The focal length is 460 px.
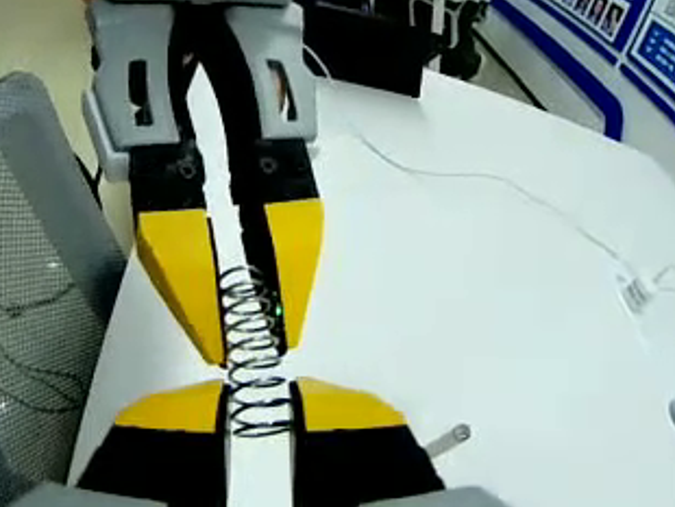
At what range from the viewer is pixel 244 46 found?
0.501 feet

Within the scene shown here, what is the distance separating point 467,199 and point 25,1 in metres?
2.86

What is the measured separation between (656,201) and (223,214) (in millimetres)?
922

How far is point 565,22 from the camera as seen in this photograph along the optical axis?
288.1 cm

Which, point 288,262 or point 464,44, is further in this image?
point 464,44

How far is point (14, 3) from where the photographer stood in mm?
1921

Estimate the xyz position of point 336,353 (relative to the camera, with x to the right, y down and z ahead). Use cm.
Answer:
(0.1, 7.6, 34.2)

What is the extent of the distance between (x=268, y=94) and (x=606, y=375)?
46.1 cm

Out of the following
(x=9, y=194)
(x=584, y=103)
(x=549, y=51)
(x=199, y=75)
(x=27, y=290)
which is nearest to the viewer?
(x=9, y=194)

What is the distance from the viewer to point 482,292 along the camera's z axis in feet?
1.46

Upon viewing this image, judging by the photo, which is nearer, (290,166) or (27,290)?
(290,166)

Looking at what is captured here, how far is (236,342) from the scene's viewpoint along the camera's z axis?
0.14 meters

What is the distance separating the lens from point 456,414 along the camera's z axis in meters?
0.34

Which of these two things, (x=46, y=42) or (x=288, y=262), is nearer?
(x=288, y=262)

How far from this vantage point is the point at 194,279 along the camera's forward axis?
0.13 metres

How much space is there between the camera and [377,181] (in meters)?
0.51

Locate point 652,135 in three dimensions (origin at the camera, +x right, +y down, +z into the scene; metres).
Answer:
(1.870, -0.560, 2.164)

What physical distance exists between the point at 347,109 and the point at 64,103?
1.51 meters

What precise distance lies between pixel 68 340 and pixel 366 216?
29.8 cm

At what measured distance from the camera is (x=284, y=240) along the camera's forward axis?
14.5 cm

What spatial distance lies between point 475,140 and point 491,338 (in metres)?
0.37

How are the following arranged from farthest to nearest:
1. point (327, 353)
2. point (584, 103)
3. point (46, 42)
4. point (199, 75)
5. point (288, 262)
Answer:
1. point (584, 103)
2. point (46, 42)
3. point (199, 75)
4. point (327, 353)
5. point (288, 262)

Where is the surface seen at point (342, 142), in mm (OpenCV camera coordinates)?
(8, -131, 537)
